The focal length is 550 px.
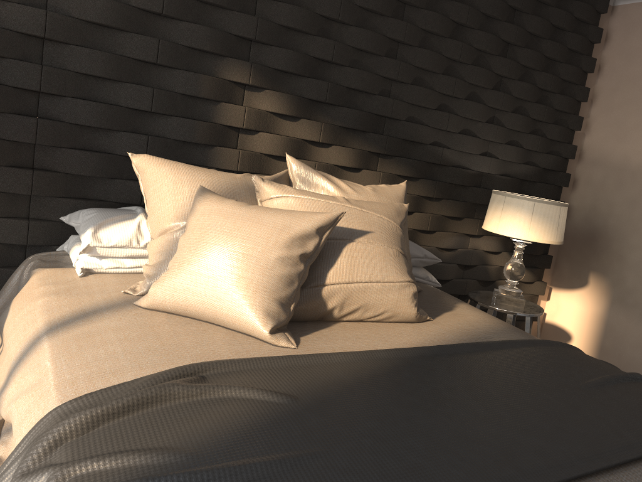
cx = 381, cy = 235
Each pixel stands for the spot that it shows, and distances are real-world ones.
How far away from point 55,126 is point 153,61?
0.46m

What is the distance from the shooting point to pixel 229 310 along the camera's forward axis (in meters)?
1.53

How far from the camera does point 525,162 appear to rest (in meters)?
3.66

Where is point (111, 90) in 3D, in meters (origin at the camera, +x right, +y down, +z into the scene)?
(-1.10, -0.59, 2.25)

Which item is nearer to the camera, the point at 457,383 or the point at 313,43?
the point at 457,383

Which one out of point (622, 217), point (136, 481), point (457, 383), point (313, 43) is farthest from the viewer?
point (622, 217)

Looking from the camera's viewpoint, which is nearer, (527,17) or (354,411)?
(354,411)

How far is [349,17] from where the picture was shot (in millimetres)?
2726

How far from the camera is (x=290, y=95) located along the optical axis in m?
2.63

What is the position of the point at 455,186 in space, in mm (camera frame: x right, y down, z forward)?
(452, -302, 3376)

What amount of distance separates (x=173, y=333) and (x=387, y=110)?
5.99ft

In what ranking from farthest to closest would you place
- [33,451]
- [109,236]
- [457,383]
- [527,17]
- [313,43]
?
[527,17] → [313,43] → [109,236] → [457,383] → [33,451]

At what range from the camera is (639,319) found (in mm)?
3576

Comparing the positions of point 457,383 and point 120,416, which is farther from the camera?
point 457,383

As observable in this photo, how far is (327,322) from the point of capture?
1818 millimetres

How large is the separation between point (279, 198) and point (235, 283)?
46 cm

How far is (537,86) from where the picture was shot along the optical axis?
140 inches

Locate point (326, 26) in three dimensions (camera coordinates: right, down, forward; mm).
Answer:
(-270, -1024, 2698)

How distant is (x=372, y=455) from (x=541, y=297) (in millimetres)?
3338

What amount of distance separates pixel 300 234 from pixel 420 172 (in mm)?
1636

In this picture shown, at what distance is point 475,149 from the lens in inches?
132

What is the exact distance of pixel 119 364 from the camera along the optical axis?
1.31 metres

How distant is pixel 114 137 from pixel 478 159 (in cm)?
204
